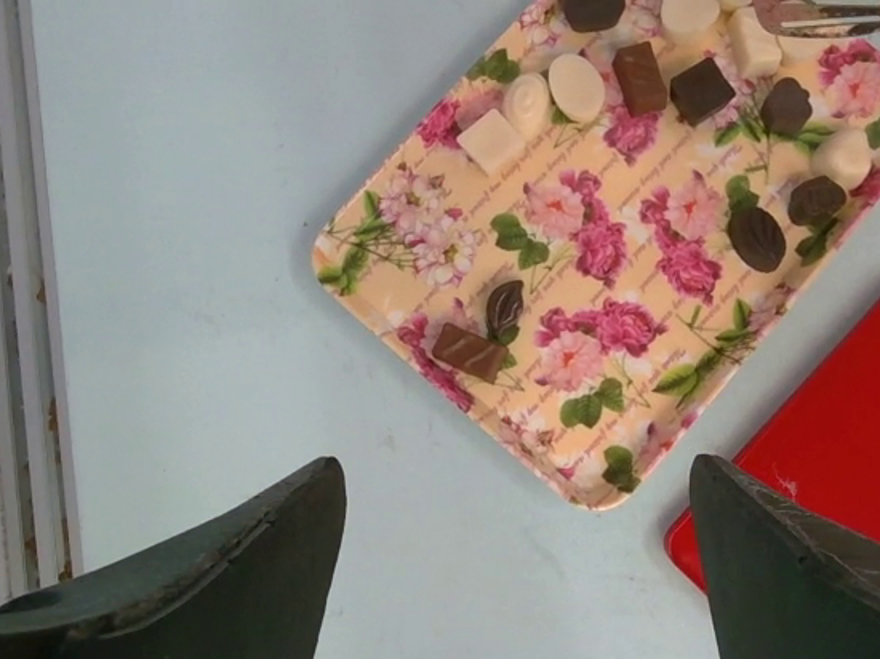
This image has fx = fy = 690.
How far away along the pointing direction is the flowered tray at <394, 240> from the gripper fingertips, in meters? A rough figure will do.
0.22
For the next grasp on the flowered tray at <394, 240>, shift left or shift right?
left
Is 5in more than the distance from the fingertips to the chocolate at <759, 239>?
Nope
